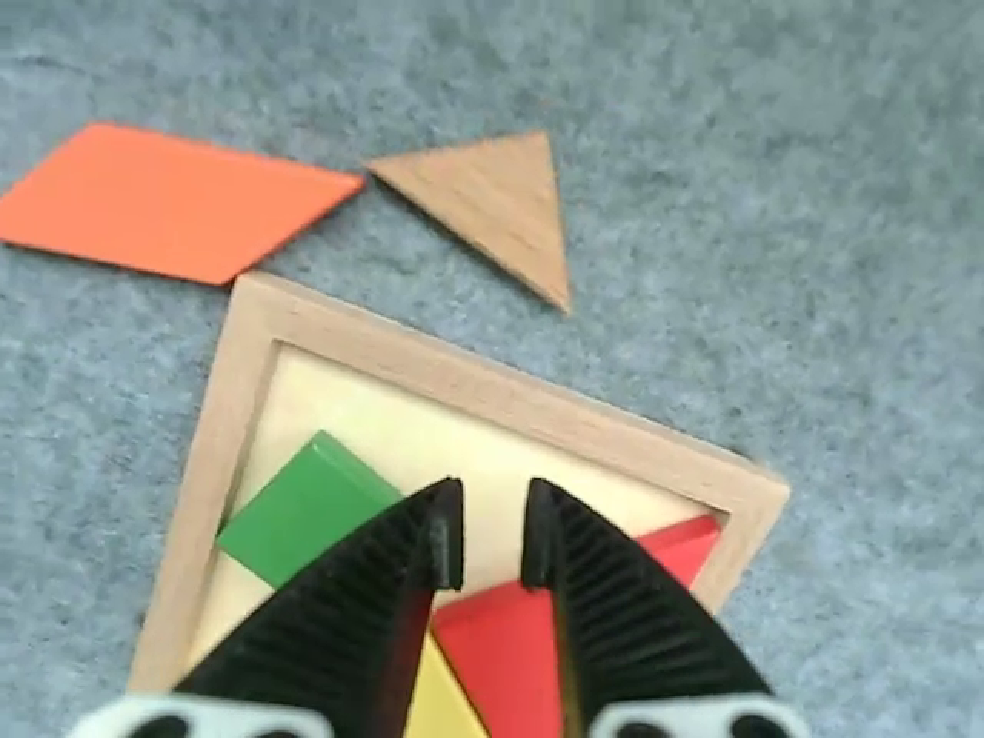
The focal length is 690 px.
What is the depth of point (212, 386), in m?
0.141
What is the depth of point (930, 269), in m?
0.140
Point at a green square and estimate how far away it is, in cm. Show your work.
Position in the image: (309, 509)
Edge pixels: (253, 571), (362, 462)
Apparent size = sqrt((362 - 253)^2 + (571 - 462)^2) = 154 px
Real size: about 3.5 cm
Depth = focal length * real size / apparent size = 690 * 3.5 / 154 = 15.7 cm
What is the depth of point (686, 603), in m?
0.094
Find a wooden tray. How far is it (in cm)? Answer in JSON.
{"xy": [508, 397], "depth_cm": 14.3}
